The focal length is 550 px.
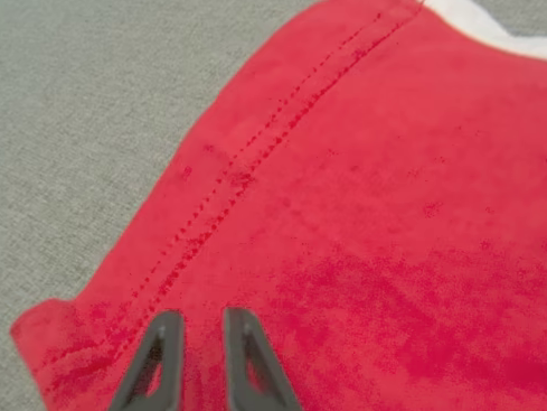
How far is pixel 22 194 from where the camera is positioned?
0.227 m

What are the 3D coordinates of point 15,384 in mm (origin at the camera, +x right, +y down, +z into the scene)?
(-82, 57, 165)

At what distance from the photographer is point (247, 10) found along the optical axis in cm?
29.3

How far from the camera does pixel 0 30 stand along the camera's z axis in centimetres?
36.1

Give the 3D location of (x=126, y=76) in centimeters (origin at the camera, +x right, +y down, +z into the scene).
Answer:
(-7.1, -6.2, 27.3)

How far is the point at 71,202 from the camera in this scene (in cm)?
21.7

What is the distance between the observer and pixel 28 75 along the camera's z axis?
30.1 centimetres

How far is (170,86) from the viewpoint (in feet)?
0.847

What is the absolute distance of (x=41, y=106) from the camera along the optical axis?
0.273 meters

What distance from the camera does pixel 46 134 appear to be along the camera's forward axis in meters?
0.254

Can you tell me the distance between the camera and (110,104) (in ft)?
0.850
